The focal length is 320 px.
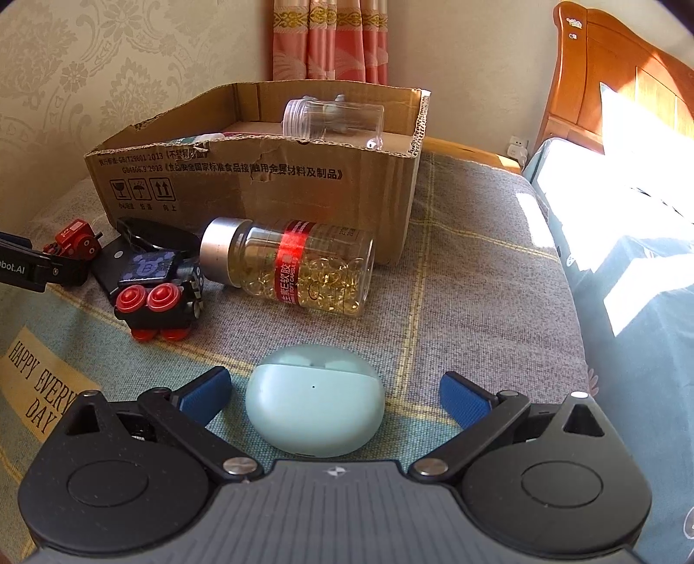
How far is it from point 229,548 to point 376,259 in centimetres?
17.5

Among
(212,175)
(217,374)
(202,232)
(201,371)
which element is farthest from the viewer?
(202,232)

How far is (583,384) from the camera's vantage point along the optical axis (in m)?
0.148

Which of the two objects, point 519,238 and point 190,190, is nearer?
point 190,190

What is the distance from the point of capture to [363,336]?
6.78 inches

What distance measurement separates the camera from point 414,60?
101.4 cm

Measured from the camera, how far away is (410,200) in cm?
16.4

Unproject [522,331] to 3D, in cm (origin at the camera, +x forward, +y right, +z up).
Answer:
(17.4, 11.5, -2.1)

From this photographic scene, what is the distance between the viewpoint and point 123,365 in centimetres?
15.2

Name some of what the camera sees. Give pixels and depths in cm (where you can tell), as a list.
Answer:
- wooden headboard (607,78)
- mint-green earbud case (314,401): 12.4 cm
- capsule bottle (295,264): 15.4 cm
- clear jar (334,116)
- cardboard box (260,186): 17.5 cm

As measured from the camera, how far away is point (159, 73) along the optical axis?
0.392 meters

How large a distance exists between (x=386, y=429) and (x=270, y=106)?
0.396 m

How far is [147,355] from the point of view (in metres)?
0.158

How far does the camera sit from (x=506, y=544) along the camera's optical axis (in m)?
0.034

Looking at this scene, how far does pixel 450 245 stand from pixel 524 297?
0.217 ft

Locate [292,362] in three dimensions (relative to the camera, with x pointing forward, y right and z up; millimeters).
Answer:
(136, -18, -28)

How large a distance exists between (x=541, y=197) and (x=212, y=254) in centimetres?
113.8

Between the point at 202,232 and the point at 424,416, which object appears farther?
the point at 202,232
